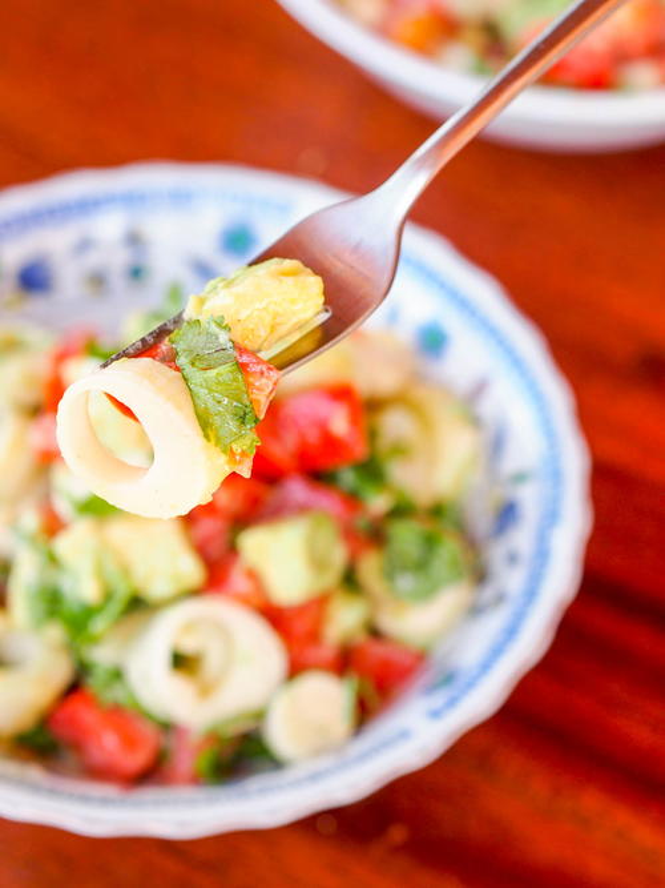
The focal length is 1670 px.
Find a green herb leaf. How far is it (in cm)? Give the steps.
Location: (216, 384)
Opposite edges: (193, 320), (242, 451)
Apparent size = √((242 − 193)² + (451 − 320)²) = 140 px
True size ≈ 2.1 cm
Depth = focal length × true size ÷ apparent size = 1670 × 2.1 ÷ 140 = 25.1 cm
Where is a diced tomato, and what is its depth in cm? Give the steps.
Location: (313, 432)
Opposite edges: (256, 457), (363, 410)
Apparent size = √((363 − 256)² + (457 − 410)²) = 117 px
True size ≈ 2.5 cm
Depth = focal length × true size ÷ apparent size = 1670 × 2.5 ÷ 117 = 35.7 cm
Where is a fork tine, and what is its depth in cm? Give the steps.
Location: (148, 340)
Opposite edges: (103, 368), (184, 317)
Apparent size = √((184 − 103)² + (368 − 317)²) = 96 px
True size ≈ 1.5 cm
Depth = focal length × true size ÷ apparent size = 1670 × 1.5 ÷ 96 = 26.1 cm
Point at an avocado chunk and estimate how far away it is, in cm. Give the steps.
Location: (262, 301)
Opposite edges: (185, 314), (322, 292)
Apparent size = √((322 − 185)² + (314 − 292)²) = 139 px
True size ≈ 2.2 cm
Depth = focal length × true size ÷ apparent size = 1670 × 2.2 ÷ 139 = 26.4 cm
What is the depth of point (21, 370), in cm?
37.1
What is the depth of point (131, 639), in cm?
35.0
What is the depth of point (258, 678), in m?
0.34
